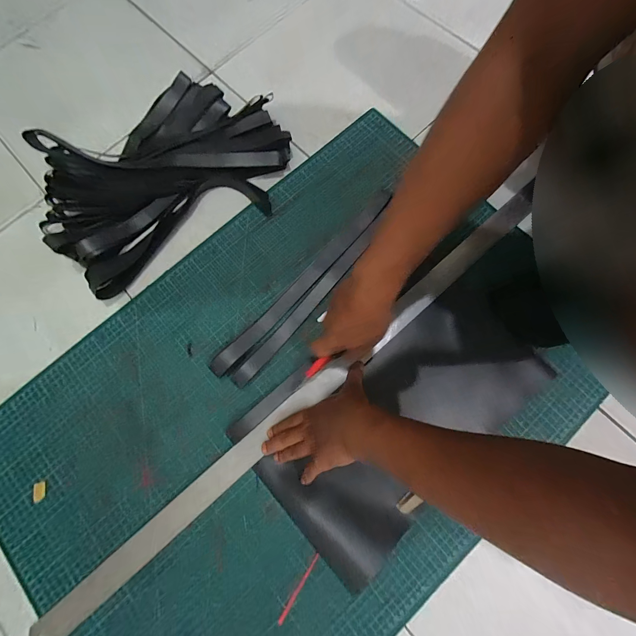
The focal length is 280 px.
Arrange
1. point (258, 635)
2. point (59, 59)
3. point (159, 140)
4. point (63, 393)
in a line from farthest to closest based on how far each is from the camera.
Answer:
point (59, 59) > point (159, 140) > point (63, 393) > point (258, 635)

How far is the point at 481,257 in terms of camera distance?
496mm

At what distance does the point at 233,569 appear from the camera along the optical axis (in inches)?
14.89

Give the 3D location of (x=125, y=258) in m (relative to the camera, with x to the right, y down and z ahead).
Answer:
(-0.328, -0.102, 0.478)

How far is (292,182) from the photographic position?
504 mm

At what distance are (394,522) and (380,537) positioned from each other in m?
0.027

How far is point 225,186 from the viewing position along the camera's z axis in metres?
0.501

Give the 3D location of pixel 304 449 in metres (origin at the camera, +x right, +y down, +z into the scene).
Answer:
(-0.018, 0.168, 0.360)

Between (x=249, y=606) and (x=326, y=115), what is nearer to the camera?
(x=249, y=606)

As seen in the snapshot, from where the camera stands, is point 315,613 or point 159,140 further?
point 159,140

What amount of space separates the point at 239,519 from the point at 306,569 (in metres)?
0.110

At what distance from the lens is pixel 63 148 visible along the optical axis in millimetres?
450

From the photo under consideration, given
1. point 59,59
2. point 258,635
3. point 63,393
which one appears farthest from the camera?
point 59,59

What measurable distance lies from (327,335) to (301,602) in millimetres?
355

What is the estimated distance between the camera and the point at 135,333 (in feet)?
1.479

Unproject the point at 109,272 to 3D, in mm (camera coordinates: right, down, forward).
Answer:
(-346, -76, 466)

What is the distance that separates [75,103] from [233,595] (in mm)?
1083

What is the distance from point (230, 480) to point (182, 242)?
1.275 feet

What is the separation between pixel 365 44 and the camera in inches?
22.83

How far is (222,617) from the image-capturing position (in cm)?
36.6

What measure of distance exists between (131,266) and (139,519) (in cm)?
37.9

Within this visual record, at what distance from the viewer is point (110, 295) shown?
46.5 centimetres
